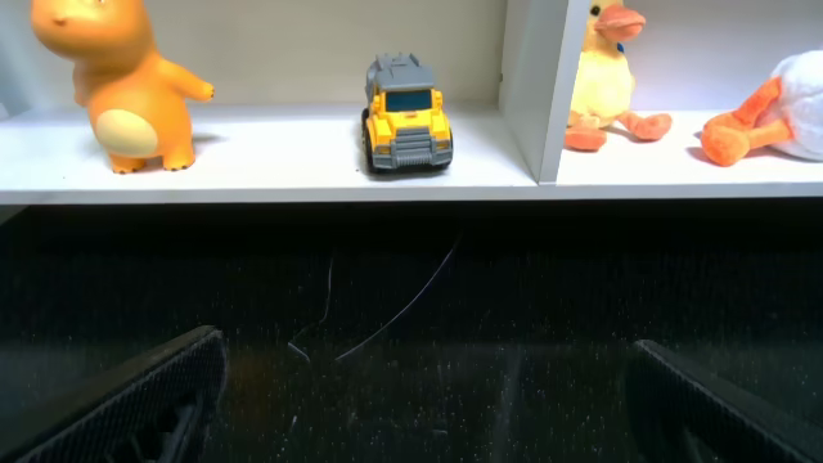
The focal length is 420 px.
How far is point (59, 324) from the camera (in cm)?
32.0
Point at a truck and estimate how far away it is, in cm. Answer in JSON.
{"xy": [406, 127], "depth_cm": 28.5}
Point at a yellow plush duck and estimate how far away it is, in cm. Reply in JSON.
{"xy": [605, 84], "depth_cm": 32.8}
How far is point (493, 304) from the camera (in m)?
0.326
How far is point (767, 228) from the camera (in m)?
0.401
